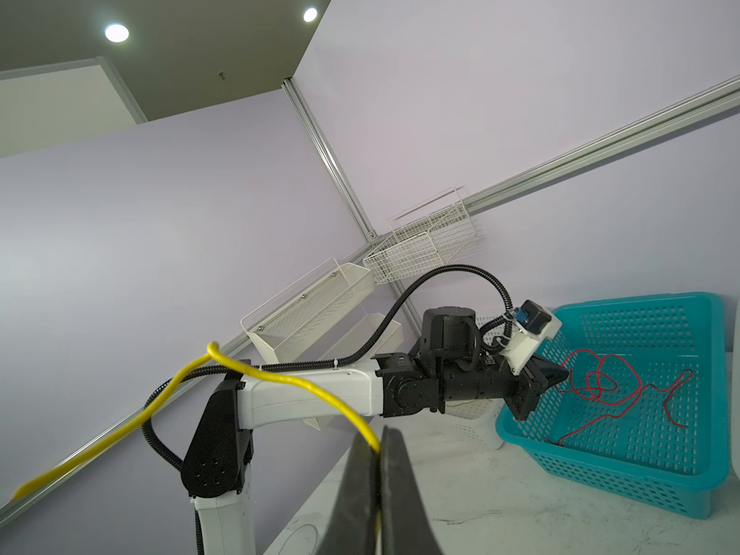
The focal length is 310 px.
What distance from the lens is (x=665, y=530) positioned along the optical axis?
0.384 m

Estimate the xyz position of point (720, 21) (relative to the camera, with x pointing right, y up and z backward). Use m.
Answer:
(0.442, 0.302, -0.376)

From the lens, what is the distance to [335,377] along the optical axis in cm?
41.3

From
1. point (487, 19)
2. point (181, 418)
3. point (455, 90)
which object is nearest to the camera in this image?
point (487, 19)

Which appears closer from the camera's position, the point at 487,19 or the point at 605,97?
the point at 605,97

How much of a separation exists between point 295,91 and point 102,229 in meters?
0.629

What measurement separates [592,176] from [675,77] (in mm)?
161

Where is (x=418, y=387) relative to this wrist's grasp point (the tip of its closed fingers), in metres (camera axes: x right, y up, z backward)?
(0.062, -0.085, -0.311)

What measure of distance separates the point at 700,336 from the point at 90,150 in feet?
4.016

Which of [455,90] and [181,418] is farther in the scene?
[181,418]

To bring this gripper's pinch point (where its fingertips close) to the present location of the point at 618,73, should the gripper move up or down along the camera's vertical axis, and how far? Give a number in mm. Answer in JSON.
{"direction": "up", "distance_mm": 340}

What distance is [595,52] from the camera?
467 mm

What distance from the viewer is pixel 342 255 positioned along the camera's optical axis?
0.997 m

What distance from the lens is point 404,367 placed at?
42.6 cm

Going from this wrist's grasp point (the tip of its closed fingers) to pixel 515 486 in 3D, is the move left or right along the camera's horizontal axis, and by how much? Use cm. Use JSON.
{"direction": "right", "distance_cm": 24.4}

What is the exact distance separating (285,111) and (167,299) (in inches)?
23.94

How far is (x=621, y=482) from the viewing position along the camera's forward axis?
406mm

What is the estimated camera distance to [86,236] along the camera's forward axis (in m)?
0.655

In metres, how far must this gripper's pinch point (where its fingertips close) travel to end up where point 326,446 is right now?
0.884

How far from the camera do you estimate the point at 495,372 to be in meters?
0.433

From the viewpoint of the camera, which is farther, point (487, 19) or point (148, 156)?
point (148, 156)

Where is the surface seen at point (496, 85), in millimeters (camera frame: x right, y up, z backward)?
(242, 342, -580)

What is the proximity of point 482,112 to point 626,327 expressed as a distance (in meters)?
0.489

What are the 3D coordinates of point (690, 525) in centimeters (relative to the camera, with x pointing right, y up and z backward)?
(38.5, -27.8, -37.6)

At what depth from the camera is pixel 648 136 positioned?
0.458 metres

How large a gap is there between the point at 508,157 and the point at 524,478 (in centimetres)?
55.8

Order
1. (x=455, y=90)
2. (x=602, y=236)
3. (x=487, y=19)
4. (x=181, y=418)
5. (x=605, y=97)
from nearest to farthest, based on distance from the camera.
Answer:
(x=605, y=97)
(x=487, y=19)
(x=602, y=236)
(x=455, y=90)
(x=181, y=418)
